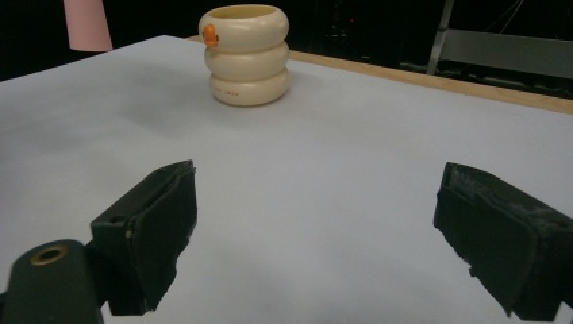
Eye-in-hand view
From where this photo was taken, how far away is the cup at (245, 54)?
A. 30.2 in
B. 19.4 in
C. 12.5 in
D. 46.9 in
C
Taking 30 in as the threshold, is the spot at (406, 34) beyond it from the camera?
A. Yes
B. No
A
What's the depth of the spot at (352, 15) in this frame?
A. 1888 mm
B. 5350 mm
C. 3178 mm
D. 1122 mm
A
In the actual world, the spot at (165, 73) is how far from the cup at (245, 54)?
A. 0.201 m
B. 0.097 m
A
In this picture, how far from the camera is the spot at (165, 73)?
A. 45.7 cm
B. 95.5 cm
A
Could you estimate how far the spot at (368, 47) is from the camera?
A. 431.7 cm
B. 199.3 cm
B
